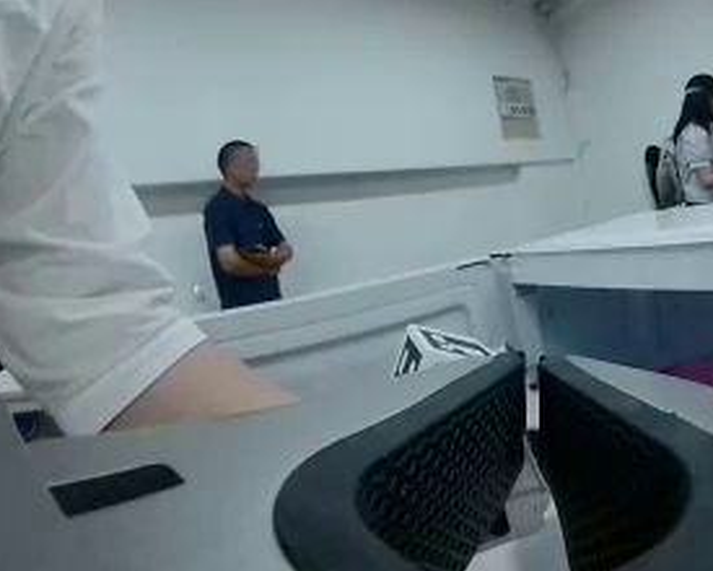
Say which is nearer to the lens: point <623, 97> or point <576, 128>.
Point <623, 97> is the nearer one.
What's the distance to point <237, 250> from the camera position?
I'd say 1.76 m.
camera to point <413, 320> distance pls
The camera is 0.38 m from point <413, 320>.
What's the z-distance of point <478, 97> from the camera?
Roughly 2.57 m.
